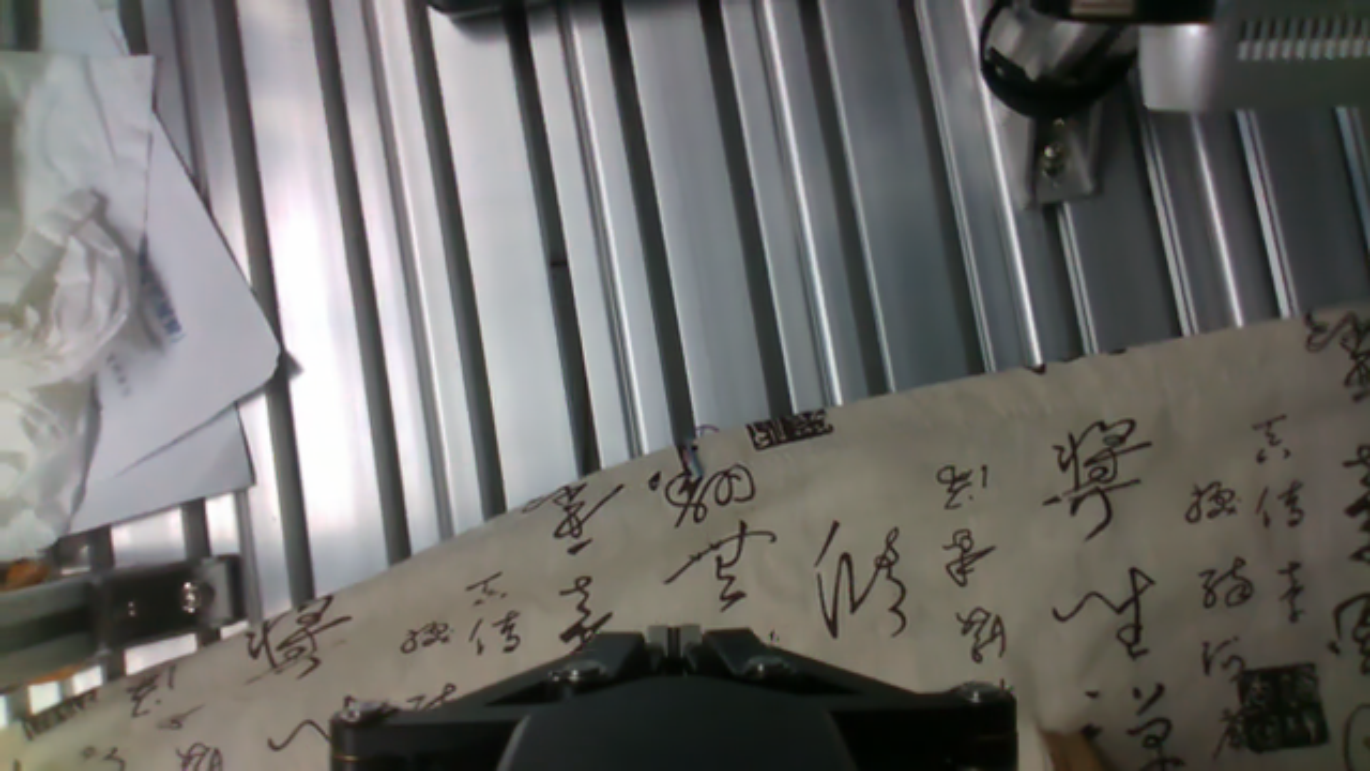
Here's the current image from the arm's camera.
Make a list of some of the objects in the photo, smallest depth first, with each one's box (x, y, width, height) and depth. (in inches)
gray metal device: [1139, 0, 231, 111], 7.6 in
metal bracket: [0, 557, 246, 130], 12.6 in
beige cloth with calligraphy: [0, 319, 1370, 452], 14.3 in
metal bracket: [991, 9, 114, 199], 14.5 in
white paper sheet: [71, 409, 182, 124], 14.9 in
white paper sheet: [90, 126, 190, 354], 15.1 in
crumpled white paper: [0, 54, 154, 505], 15.4 in

